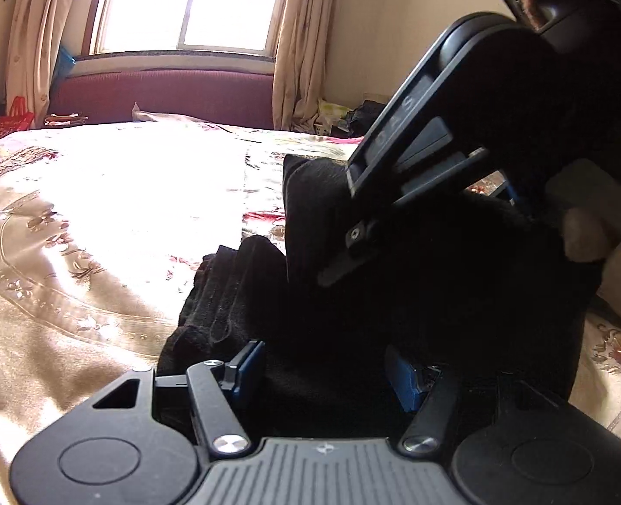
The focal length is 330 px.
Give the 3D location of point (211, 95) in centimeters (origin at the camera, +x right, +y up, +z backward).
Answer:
(-67.9, 107.4, -196.9)

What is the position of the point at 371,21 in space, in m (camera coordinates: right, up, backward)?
(0.435, 1.756, -1.976)

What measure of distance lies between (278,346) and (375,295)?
0.184 feet

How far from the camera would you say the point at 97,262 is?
26.8 cm

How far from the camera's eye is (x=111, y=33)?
1.700 m

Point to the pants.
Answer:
[409,297]

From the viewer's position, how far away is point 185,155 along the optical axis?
2.307ft

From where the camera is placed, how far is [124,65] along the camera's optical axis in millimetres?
1739

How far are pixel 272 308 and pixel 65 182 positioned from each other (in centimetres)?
50.5

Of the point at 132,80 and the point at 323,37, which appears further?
the point at 323,37

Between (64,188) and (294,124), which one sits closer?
(64,188)

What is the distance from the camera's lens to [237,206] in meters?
0.480

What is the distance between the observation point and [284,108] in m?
2.137

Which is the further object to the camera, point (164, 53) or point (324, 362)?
point (164, 53)

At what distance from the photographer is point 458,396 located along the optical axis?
0.249 feet

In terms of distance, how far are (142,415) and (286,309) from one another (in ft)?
0.359

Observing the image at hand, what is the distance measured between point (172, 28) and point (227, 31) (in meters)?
0.429

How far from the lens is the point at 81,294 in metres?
0.226
